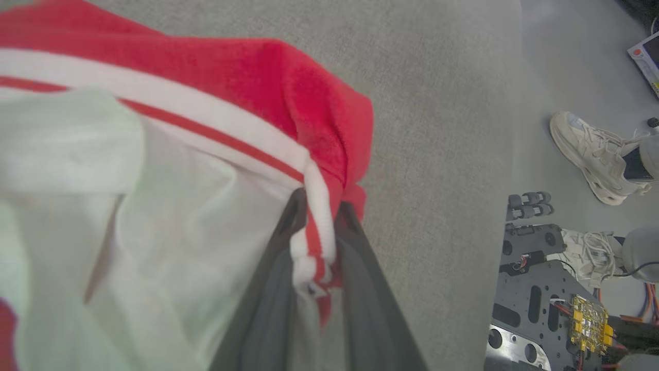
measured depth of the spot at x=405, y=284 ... 6.0in
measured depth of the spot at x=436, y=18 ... 9.4in
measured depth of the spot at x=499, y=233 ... 7.4in
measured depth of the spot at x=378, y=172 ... 6.7in
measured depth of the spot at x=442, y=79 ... 8.6in
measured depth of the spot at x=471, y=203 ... 7.5in
